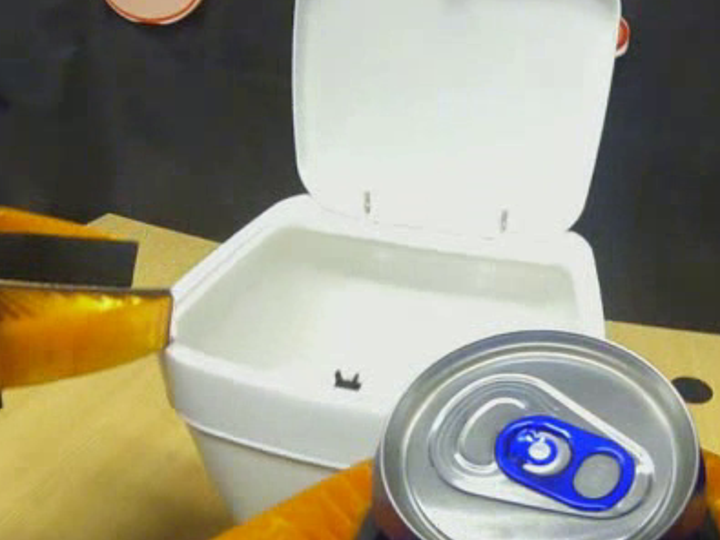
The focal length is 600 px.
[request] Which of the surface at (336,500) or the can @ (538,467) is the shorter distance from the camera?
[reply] the can @ (538,467)
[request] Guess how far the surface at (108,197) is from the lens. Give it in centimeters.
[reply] approximately 96.3cm
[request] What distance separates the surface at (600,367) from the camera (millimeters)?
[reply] approximately 111mm
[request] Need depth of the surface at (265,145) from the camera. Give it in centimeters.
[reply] approximately 74.7cm
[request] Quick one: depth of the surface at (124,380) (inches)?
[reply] approximately 23.6in
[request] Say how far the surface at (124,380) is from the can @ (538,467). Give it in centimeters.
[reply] approximately 58.3cm
